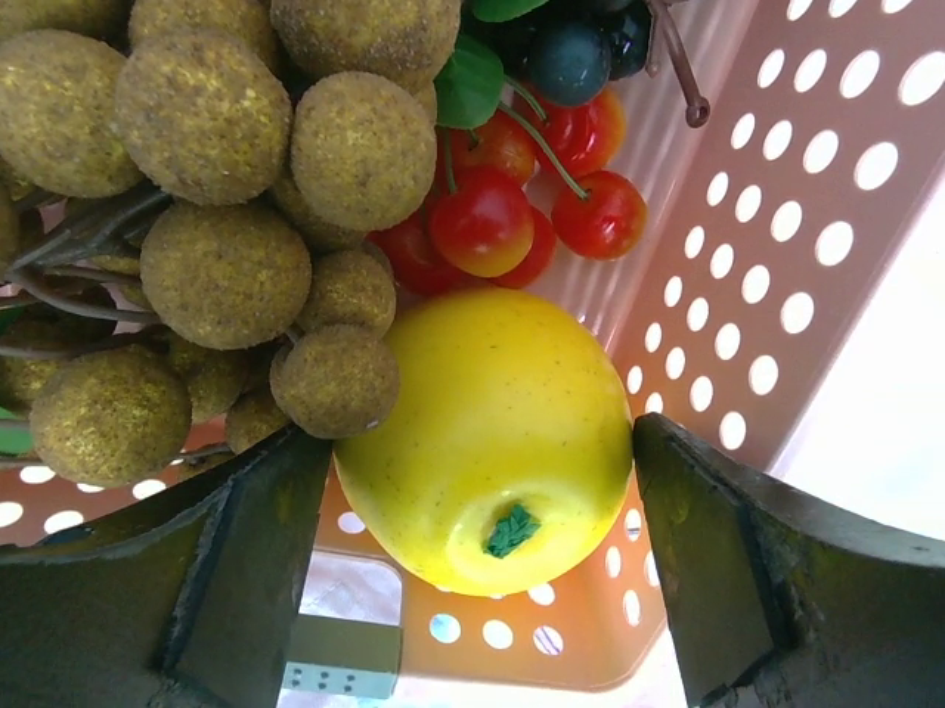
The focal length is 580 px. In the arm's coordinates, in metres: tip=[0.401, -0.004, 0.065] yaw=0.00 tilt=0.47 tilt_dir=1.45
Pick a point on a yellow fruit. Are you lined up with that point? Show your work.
Yellow fruit: at (507, 427)
Going straight down, the gripper lands at: (483, 429)
Offset right in the picture ≈ 0.004 m
Offset up in the picture ≈ 0.015 m
Picture right, in the arm's axes = (cos(yaw), sin(yaw)) = (cos(0.00), sin(0.00)) = (1.000, 0.000)
Picture up, in the arm's axes = (-sin(yaw), cos(yaw)) = (0.000, 1.000)
Move = offset right * picture right + offset up * picture up = 0.004 * (1.000, 0.000) + 0.015 * (0.000, 1.000) = (0.004, 0.015) m
New position = tip + move = (0.401, -0.004) + (0.004, 0.015) = (0.405, 0.011) m
Length of the move = sqrt(0.004^2 + 0.015^2) = 0.016 m
Lined up (within 0.02 m)? 0.016 < 0.02, so yes
